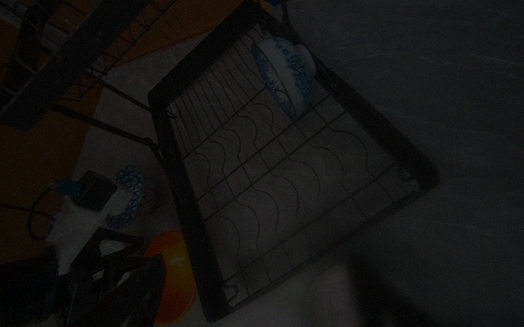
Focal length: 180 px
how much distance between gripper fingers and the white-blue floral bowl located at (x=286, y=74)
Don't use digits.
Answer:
one hundred ninety-two millimetres
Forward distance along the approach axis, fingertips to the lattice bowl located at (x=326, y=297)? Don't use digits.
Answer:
forty-eight millimetres
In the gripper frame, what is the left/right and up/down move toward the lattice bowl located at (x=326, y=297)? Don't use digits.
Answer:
right by seventy-six millimetres; down by one hundred twenty-two millimetres
